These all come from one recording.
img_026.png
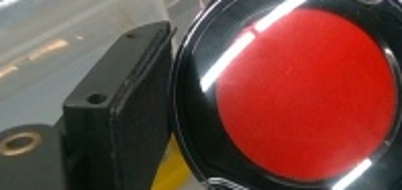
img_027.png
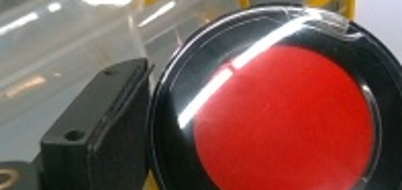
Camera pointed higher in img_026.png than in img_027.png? no
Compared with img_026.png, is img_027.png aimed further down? no
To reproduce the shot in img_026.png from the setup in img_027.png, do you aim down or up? down
